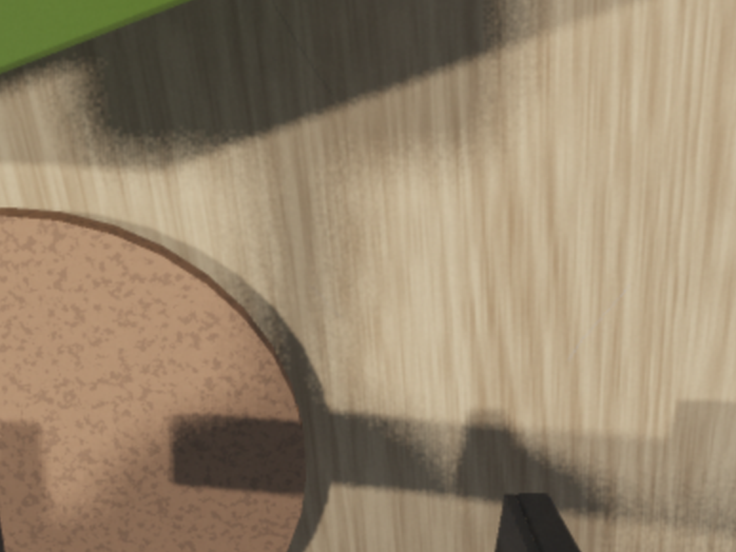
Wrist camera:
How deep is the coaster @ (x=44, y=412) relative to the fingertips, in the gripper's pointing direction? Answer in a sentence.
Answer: Only counting the approach direction, the coaster @ (x=44, y=412) is forward of the fingertip plane by 2.3 centimeters.
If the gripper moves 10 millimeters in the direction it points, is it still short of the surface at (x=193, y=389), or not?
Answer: yes
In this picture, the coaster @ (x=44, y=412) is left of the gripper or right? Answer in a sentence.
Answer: The coaster @ (x=44, y=412) lies to the gripper's left.
